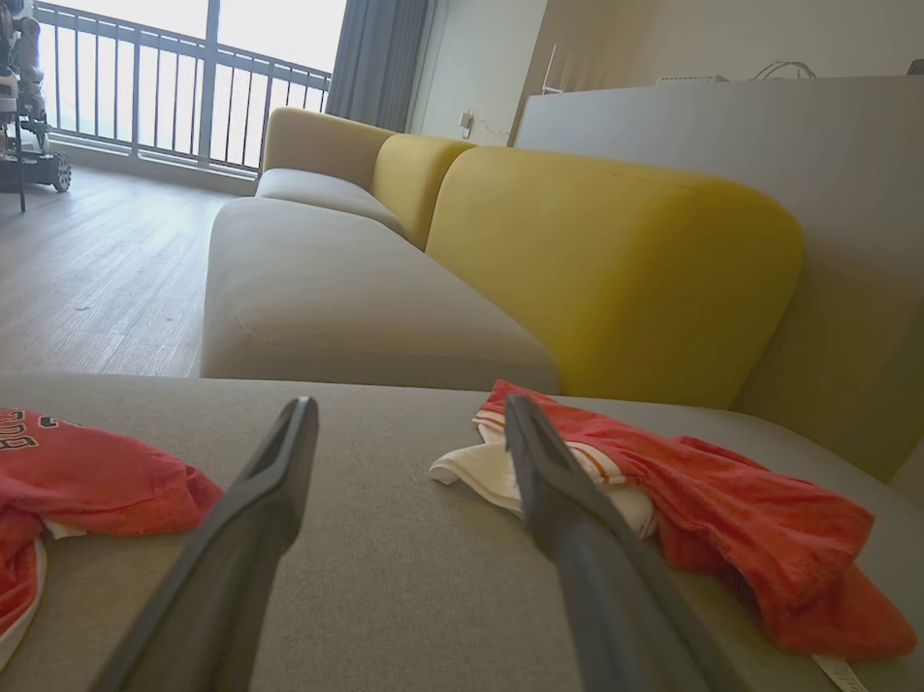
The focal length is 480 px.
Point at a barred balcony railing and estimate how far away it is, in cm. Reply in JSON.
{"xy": [155, 90], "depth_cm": 287.6}
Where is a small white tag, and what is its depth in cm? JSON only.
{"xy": [836, 667], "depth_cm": 27.2}
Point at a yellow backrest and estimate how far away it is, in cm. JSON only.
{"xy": [637, 258], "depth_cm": 73.3}
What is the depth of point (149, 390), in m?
0.394
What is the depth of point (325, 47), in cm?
300.0
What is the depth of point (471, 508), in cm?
33.0
